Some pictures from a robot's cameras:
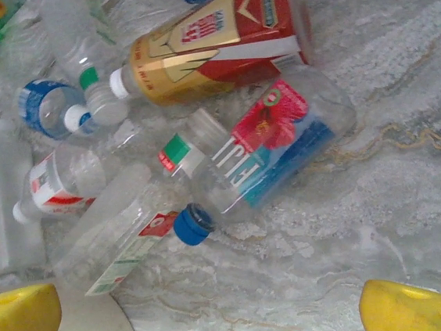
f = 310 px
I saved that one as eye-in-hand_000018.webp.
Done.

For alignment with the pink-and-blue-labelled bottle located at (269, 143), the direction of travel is right.
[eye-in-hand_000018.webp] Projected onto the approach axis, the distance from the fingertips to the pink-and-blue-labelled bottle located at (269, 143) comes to 5.0in.
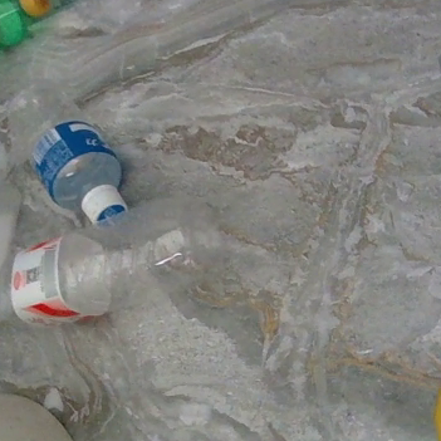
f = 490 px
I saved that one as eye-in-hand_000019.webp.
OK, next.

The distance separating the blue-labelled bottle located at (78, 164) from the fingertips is 12.3in.
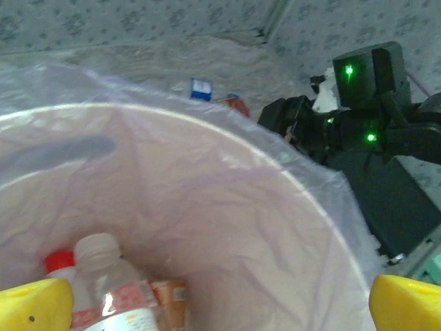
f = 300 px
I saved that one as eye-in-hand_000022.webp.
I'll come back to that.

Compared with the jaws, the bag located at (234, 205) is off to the right.
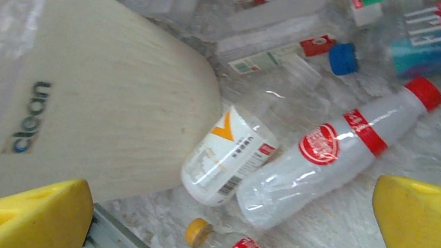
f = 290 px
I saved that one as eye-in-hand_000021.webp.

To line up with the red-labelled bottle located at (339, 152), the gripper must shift right.
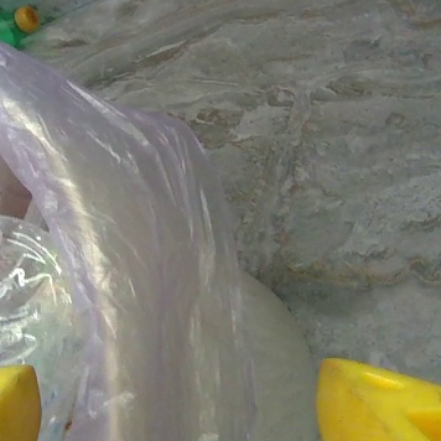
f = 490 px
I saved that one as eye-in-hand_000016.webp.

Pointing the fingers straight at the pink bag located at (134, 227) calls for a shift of 0.5in to the left and 0.3in up.
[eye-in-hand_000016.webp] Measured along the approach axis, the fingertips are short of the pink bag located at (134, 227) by 2.0in.
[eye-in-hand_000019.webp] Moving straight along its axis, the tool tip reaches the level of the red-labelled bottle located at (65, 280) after 8.9in.
